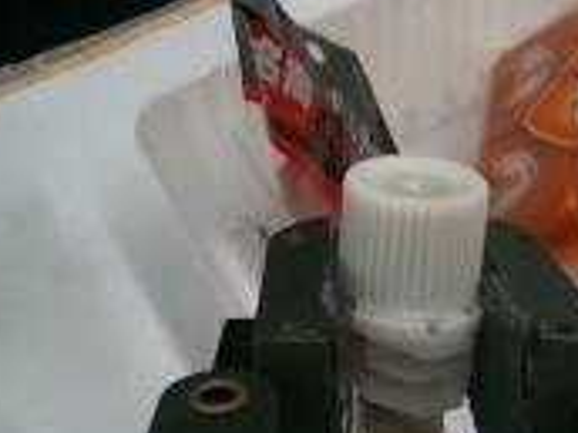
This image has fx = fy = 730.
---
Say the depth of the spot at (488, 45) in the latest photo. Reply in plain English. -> Close to 39.5 cm.
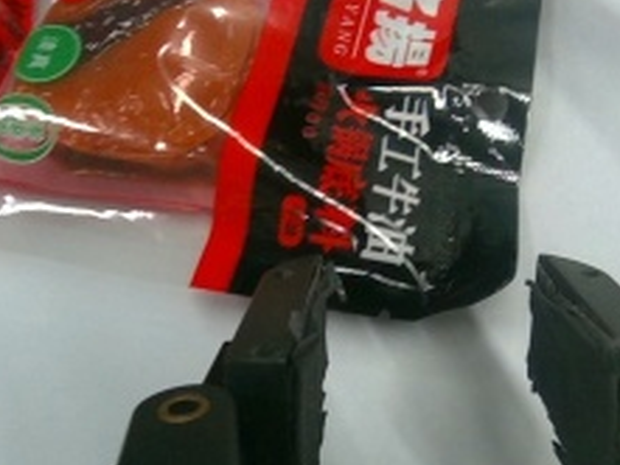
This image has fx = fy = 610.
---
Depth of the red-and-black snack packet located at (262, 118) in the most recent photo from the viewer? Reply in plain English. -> Its depth is about 14.4 cm.
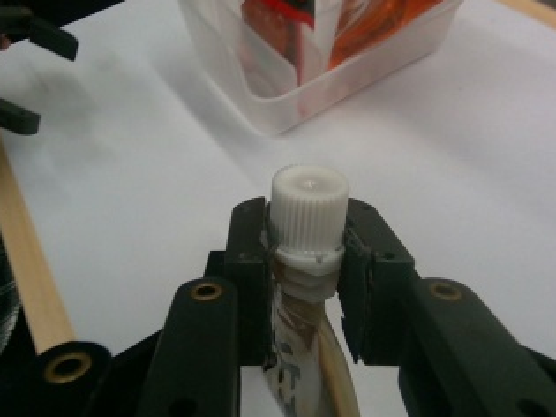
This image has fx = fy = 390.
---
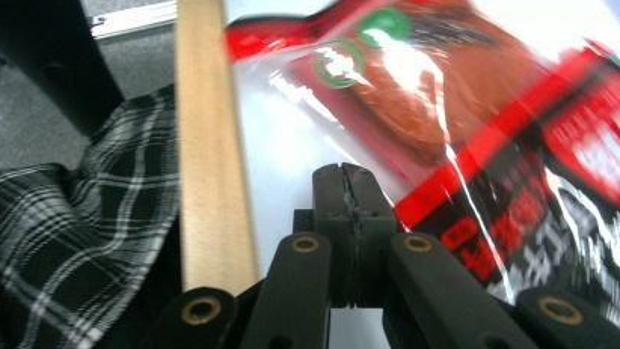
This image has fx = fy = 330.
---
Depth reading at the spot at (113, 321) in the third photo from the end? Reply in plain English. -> 14.9 cm, roughly.
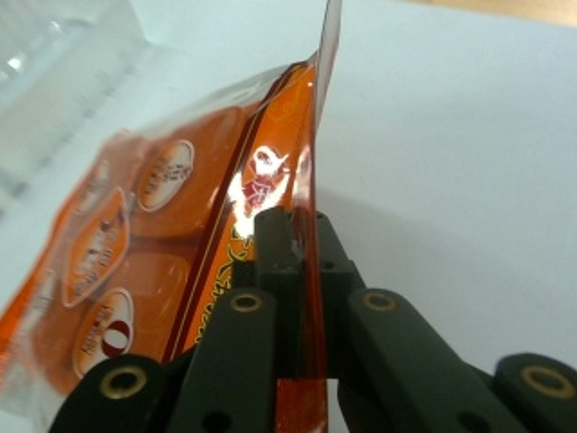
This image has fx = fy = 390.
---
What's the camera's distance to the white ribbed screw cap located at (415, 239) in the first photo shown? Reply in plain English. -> The white ribbed screw cap located at (415, 239) in the first photo shown sits about 8.7 cm away.
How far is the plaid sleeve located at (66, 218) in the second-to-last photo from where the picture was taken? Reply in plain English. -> Depth: 20.4 cm.
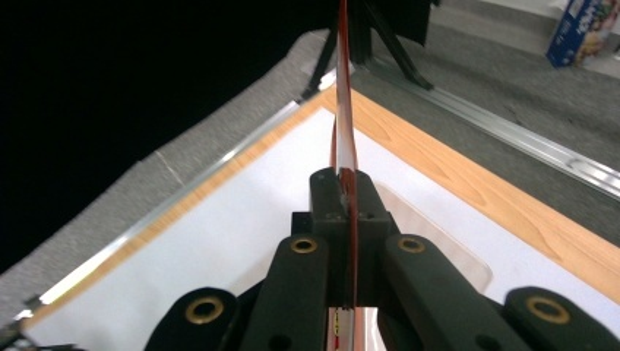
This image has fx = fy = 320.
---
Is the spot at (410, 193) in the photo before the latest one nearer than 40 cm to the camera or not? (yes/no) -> yes
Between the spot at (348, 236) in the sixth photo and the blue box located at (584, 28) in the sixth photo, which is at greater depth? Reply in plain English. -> The blue box located at (584, 28) in the sixth photo, I'd say.
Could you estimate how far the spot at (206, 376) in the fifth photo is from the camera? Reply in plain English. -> The spot at (206, 376) in the fifth photo sits about 5.3 cm away.
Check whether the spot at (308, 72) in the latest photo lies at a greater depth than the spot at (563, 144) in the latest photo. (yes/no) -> yes
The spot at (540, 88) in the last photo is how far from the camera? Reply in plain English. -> Approximately 119.8 cm.
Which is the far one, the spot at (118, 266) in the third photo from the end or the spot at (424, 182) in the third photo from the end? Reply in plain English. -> My answer is the spot at (118, 266) in the third photo from the end.
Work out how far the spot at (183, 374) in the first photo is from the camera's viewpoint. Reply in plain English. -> Estimated at 33.7 cm.
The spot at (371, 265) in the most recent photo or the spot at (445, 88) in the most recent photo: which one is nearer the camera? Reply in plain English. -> The spot at (371, 265) in the most recent photo, by the look of it.
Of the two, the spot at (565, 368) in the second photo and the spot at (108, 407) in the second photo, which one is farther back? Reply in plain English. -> The spot at (108, 407) in the second photo is the farther one.
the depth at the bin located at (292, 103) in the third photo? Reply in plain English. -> Roughly 30.0 cm from the viewpoint.
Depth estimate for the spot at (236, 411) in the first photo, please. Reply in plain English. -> The camera is 6.8 cm from the spot at (236, 411) in the first photo.
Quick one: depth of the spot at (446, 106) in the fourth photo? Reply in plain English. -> 13.0 cm.
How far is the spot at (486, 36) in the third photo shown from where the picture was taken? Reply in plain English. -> The spot at (486, 36) in the third photo shown sits about 38.1 cm away.
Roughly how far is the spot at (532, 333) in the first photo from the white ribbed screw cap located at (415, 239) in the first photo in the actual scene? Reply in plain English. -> I'd say 1.8 cm.
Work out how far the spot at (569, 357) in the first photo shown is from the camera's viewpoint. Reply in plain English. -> 7.2 cm from the camera.
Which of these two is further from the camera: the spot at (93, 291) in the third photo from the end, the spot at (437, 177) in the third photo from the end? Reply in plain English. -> The spot at (93, 291) in the third photo from the end is the more distant one.
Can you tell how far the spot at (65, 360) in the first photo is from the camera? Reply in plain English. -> 35.1 cm.
